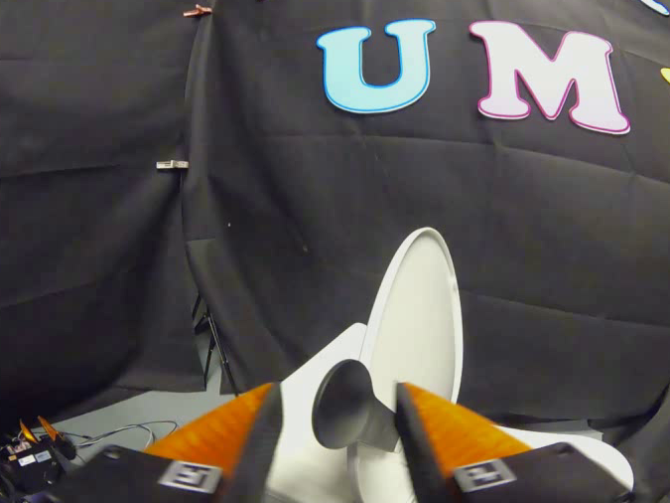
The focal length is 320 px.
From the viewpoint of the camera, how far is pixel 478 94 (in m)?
0.586

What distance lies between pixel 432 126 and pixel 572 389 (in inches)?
34.25

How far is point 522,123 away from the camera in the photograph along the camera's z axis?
55.9 cm

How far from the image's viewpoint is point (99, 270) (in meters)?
0.824

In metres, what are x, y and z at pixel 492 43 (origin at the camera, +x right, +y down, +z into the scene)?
(0.350, -0.547, 0.523)

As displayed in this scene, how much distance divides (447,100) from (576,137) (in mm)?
303

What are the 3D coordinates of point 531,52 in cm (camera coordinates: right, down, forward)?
(42.9, -51.6, 48.7)

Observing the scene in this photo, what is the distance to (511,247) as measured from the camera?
2.122 feet

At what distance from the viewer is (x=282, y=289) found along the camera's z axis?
101.8 cm

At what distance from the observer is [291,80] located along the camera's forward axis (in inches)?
30.98

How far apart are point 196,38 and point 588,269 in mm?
1444

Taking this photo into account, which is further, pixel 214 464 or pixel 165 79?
pixel 165 79

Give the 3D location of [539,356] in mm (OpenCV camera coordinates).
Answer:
(520, 303, 670)

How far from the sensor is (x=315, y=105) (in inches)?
30.66

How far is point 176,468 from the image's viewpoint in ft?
0.200

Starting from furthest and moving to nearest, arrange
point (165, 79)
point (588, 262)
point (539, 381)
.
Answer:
1. point (165, 79)
2. point (539, 381)
3. point (588, 262)

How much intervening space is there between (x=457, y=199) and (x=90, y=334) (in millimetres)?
1167

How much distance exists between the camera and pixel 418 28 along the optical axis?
1.942ft

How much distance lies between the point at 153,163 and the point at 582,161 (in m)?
1.169

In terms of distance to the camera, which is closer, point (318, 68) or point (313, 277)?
point (318, 68)

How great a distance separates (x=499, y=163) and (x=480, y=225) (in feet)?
0.537

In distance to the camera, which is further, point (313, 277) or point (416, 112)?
point (313, 277)

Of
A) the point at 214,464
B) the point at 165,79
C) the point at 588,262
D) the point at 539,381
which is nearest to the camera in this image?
the point at 214,464
